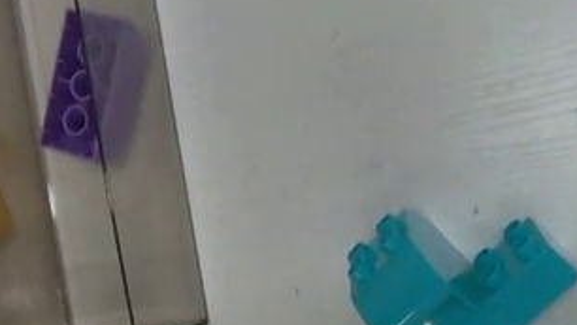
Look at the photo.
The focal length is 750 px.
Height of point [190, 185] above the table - 0.0 in.
